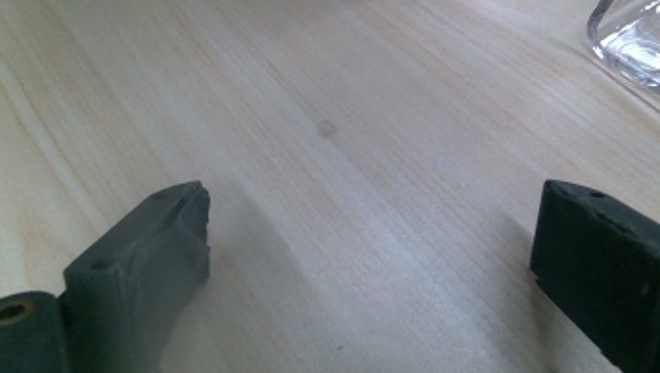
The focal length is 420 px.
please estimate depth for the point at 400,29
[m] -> 0.140
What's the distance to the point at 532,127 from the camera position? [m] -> 0.120
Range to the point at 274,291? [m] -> 0.100
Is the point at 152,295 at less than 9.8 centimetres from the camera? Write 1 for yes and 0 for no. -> 1
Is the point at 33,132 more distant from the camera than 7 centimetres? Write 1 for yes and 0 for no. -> 1
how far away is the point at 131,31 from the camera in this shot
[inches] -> 5.6
